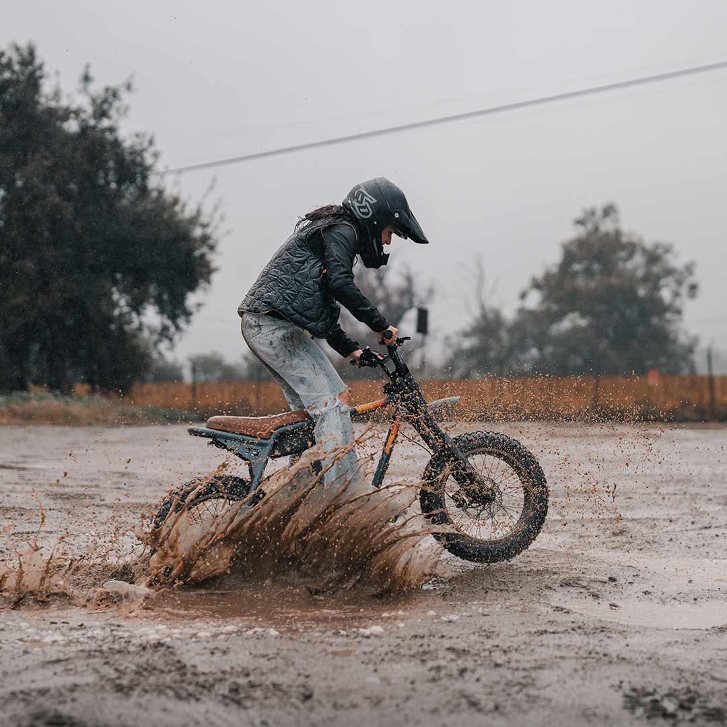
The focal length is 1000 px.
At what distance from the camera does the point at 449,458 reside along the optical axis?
5930 millimetres

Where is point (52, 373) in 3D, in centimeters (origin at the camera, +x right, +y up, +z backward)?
(-990, -31, -3180)

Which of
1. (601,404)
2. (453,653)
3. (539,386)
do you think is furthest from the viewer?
(601,404)

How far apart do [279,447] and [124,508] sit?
12.0ft

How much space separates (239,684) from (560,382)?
675 centimetres

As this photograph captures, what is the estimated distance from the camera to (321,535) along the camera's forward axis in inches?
213

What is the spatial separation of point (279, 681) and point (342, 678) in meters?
0.23

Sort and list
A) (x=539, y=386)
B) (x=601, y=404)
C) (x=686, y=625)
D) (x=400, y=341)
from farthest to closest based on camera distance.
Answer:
(x=601, y=404), (x=539, y=386), (x=400, y=341), (x=686, y=625)

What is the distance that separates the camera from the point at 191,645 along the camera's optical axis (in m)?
4.11

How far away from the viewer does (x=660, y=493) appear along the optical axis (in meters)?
10.6

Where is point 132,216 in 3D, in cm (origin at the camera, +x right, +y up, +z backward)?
(-754, 481, -3262)

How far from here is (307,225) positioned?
5742 mm

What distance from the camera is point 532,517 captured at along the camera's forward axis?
20.1 ft

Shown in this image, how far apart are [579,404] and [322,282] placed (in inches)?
198

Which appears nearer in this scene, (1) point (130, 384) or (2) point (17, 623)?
(2) point (17, 623)

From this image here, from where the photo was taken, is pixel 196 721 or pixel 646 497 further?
pixel 646 497

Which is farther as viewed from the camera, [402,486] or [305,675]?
[402,486]

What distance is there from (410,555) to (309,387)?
108 cm

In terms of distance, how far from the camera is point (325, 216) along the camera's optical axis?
5.68 metres

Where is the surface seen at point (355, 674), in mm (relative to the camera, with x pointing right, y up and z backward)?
(-29, -1148, -3689)

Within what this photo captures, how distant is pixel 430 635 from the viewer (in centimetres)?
437

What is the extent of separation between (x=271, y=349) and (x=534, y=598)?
1967 millimetres

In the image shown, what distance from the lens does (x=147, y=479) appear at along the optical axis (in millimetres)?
11461
